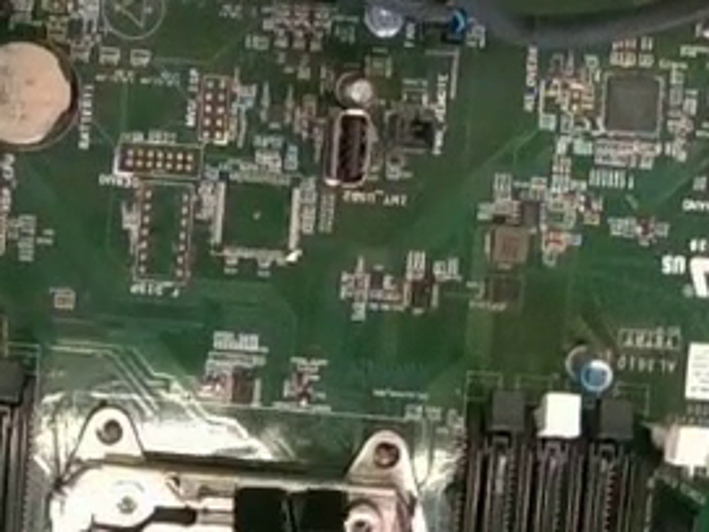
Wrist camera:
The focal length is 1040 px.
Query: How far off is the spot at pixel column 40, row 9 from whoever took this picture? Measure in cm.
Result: Approx. 19.8cm
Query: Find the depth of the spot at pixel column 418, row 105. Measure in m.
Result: Approx. 0.209m
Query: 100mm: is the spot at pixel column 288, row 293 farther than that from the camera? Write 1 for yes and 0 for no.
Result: 1
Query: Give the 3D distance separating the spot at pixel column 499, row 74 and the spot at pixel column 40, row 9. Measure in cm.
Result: Approx. 9.3cm
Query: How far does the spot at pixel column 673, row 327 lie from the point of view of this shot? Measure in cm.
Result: Approx. 22.1cm
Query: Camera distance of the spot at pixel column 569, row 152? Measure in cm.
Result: Approx. 21.4cm
